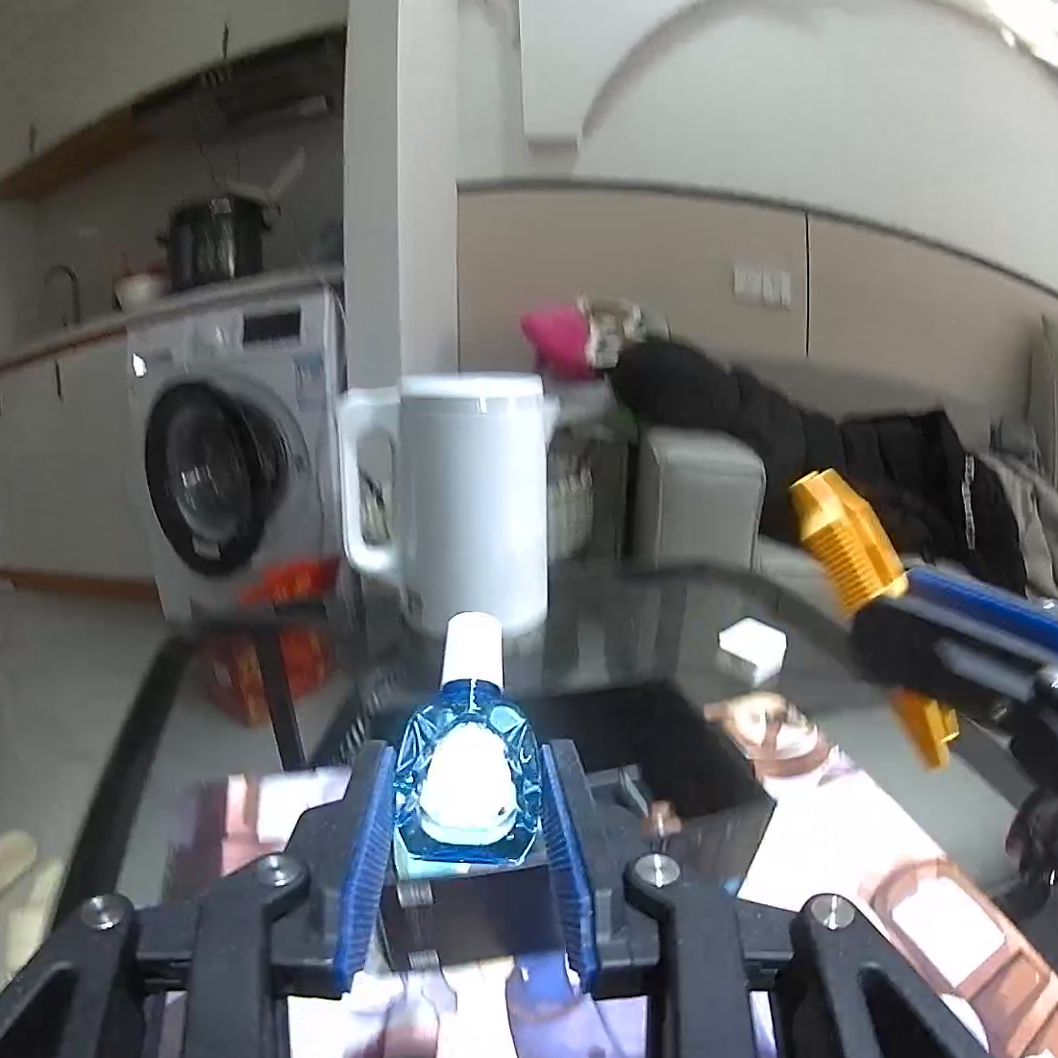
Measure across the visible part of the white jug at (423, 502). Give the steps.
Physical size ≈ 18.5 cm
Edge pixels: (342, 501), (547, 506)
Size in pixels = √((547 - 342)² + (506 - 501)²) = 205 px
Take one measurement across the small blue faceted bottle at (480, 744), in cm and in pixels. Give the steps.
Physical size ≈ 2.8 cm
Edge pixels: (400, 746), (536, 743)
Size in pixels = √((536 - 400)² + (746 - 743)²) = 136 px
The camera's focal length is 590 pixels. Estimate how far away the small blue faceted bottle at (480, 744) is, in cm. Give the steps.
Depth = focal length × physical size / size in pixels = 590 × 2.8 / 136 = 12.1 cm
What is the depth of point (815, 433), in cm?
112.6
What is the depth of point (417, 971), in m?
0.226
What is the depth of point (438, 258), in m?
1.338
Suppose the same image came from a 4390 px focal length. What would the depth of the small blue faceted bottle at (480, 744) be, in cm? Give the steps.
Depth = focal length × physical size / size in pixels = 4390 × 2.8 / 136 = 90.4 cm
